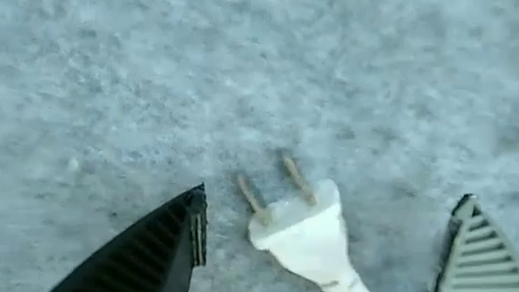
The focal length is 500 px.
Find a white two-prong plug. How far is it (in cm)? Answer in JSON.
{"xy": [301, 228], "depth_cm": 12.5}
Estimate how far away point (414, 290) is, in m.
0.147
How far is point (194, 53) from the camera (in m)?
0.110
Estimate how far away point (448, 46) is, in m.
0.107
